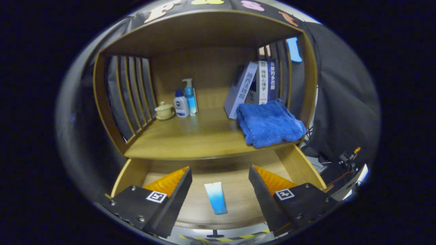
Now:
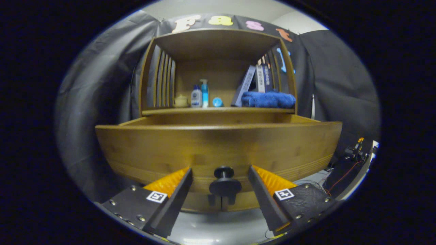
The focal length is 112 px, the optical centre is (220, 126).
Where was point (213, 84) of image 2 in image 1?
[200, 82]
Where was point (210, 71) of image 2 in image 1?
[195, 66]
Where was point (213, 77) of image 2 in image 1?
[199, 73]
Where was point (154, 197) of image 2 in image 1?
on the gripper
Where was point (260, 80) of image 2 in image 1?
[263, 84]
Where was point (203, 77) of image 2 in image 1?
[187, 74]
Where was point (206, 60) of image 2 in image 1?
[189, 49]
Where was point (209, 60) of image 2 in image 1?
[192, 49]
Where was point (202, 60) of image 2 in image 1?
[182, 51]
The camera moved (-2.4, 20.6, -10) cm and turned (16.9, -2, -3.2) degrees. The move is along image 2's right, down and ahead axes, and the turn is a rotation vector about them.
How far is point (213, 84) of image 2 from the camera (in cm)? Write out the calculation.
Match in image 1: (200, 82)
Lens distortion: too large to triangulate
Estimated depth ~ 65.0 cm
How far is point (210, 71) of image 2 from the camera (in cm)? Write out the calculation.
Match in image 1: (195, 66)
Lens distortion: too large to triangulate
Estimated depth ~ 62.9 cm
